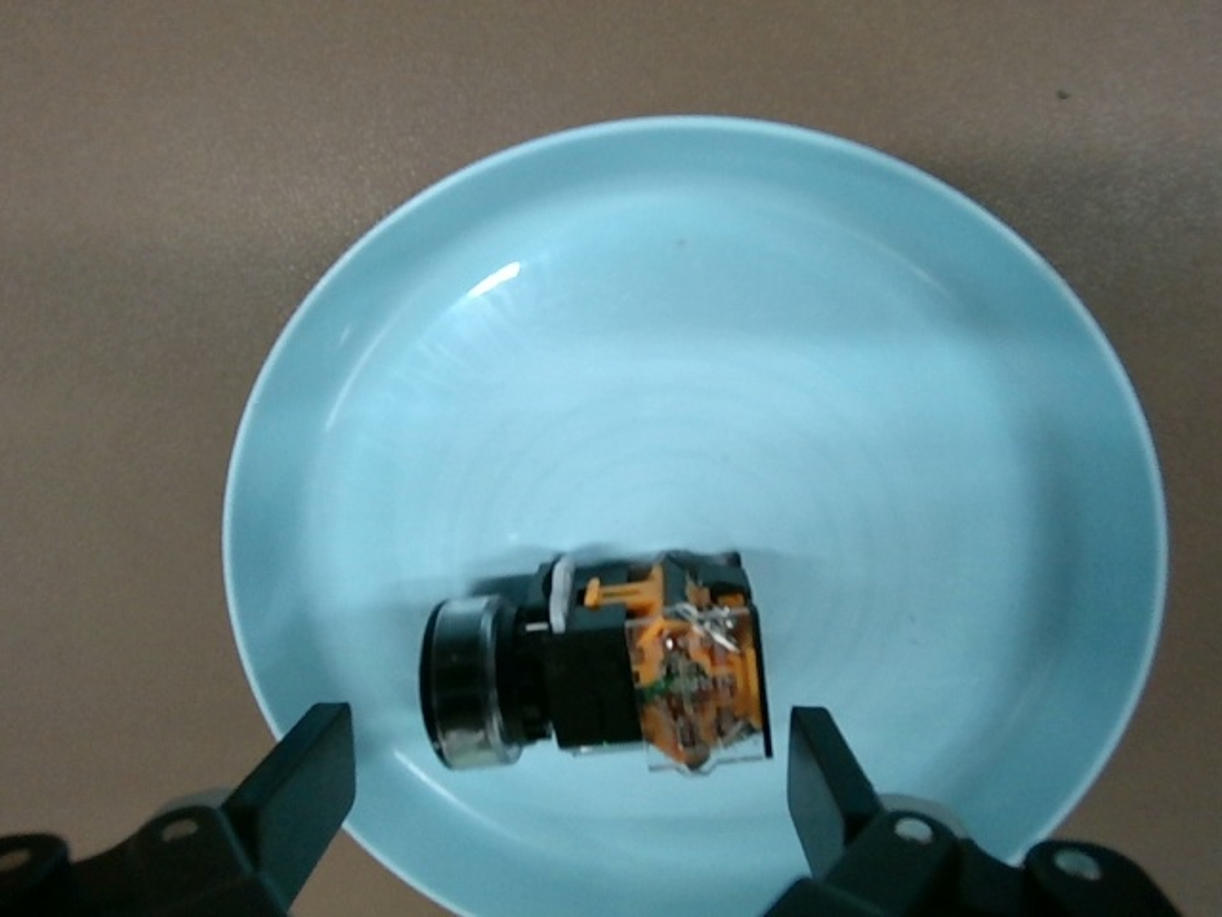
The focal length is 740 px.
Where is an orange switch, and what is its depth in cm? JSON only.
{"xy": [602, 661], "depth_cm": 14.0}
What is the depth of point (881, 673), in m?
0.16
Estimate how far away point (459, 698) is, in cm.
14.2
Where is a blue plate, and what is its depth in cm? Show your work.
Location: (915, 287)
Edges: (224, 517), (1165, 517)
Size in the image = 1165 − 224 = 941 px
Actual size ≈ 18.4 cm
Depth = focal length × actual size / size in the image = 740 × 18.4 / 941 = 14.5 cm
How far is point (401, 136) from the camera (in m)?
0.14
